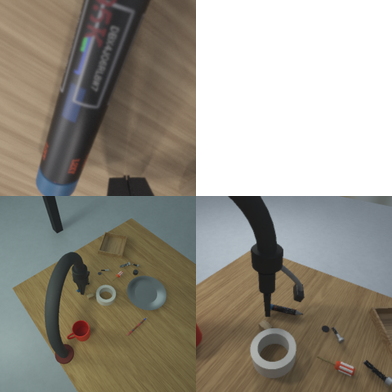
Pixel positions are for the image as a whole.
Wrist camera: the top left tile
**depth of the surface at 182,152 relative to the marker at 88,85, how much more**
Roughly 3.6 centimeters.

**What's the range from the camera to the surface at 177,161?**
Roughly 10.3 centimeters.

**Please compute the straight-line distance between the surface at 177,161 and the marker at 88,85.**
Roughly 6.7 centimeters.

**For the surface at 179,166 and the surface at 60,95, which is farther from the camera?**
The surface at 179,166.

**How far is the surface at 31,113 from where the picture was taken?**
Roughly 9.1 centimeters.

**How much distance separates the camera from the surface at 181,177?**
Roughly 10.8 centimeters.

**Now find how far the surface at 60,95 is from the surface at 182,152.**
Roughly 6.6 centimeters.

**What is the depth value of the surface at 126,174?**
Roughly 10.7 centimeters.

